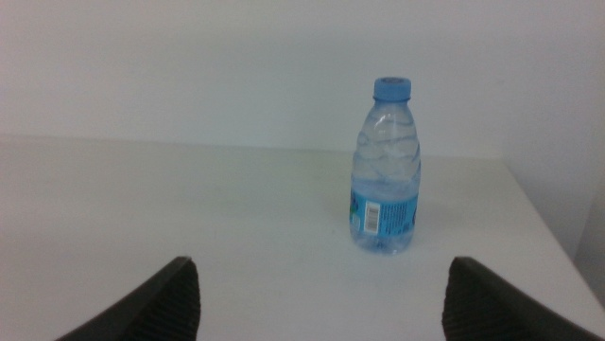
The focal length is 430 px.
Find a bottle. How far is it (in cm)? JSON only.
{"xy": [385, 175], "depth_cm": 38.4}
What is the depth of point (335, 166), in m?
0.61
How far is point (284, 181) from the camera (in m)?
0.57
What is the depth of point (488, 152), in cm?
62.5
